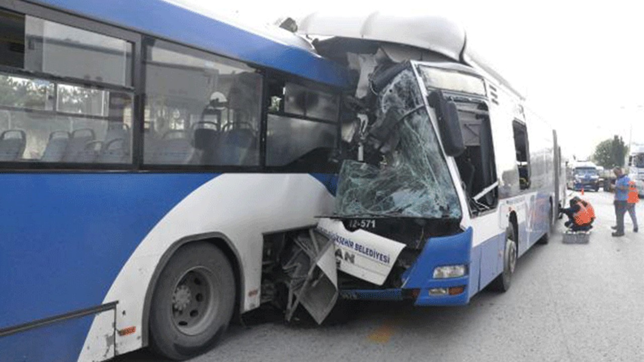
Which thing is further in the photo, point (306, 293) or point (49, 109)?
point (306, 293)

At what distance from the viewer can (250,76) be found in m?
5.35

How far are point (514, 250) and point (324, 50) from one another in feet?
12.5

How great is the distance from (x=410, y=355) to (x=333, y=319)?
1.13 metres

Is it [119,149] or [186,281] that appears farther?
[186,281]

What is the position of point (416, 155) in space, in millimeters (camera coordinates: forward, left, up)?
(5672, -951, 255)

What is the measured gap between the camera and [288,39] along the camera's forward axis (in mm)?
5969

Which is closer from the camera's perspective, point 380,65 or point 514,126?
point 380,65

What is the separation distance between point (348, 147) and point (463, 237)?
2019 millimetres

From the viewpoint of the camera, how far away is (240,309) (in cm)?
534

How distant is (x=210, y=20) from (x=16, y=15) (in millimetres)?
1766

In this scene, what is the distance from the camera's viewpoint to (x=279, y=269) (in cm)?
584

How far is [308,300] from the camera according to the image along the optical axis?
5.67 m

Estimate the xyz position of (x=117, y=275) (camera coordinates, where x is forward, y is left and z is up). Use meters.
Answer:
(4.06, 1.47, -0.68)

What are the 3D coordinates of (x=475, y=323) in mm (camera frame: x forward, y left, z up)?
(6105, -1654, -1535)

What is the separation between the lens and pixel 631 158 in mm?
36281

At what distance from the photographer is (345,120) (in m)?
6.88

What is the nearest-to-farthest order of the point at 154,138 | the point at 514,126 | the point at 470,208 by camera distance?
the point at 154,138
the point at 470,208
the point at 514,126

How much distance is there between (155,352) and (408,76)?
3496 millimetres

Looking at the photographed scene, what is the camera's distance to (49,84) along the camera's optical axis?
11.7 feet

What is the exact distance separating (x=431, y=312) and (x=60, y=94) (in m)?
4.54

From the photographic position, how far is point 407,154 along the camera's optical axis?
5.75 metres

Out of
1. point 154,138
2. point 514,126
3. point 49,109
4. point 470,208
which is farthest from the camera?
point 514,126
